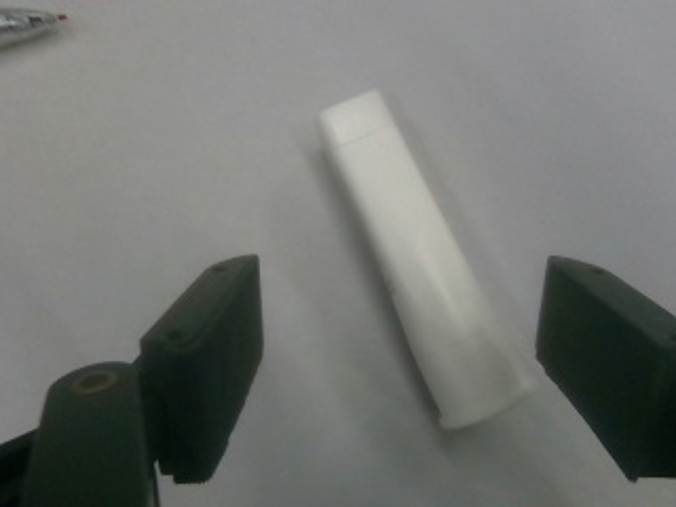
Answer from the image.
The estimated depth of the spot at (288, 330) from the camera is 13.7 cm.
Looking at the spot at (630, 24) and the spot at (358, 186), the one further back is the spot at (630, 24).
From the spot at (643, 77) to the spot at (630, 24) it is 1.9 cm.
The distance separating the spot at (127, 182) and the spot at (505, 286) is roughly 12.1 cm.
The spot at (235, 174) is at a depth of 14.6 cm.
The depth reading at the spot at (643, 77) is 14.5 cm.
